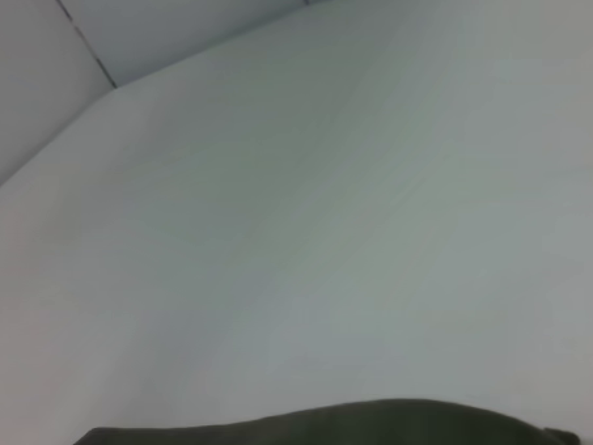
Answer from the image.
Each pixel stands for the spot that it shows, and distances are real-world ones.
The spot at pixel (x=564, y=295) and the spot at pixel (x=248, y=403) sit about 15 cm from each other.
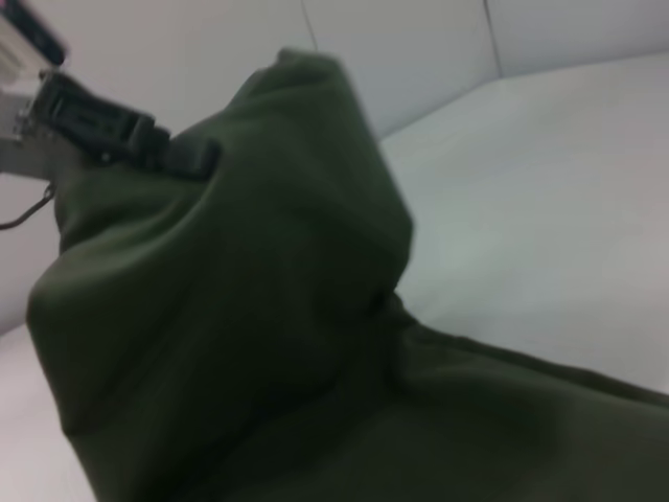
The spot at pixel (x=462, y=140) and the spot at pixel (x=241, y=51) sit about 34 cm from each other.
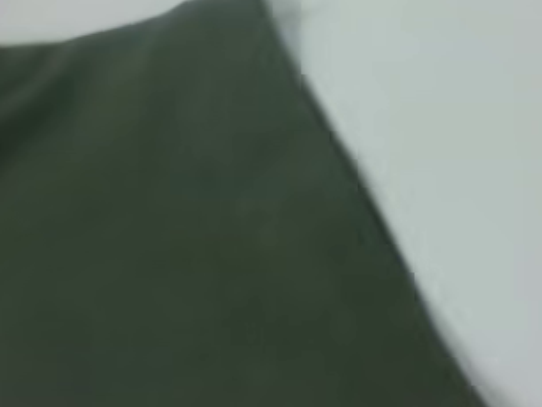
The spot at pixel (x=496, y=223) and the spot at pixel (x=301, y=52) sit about 7 cm from each other.
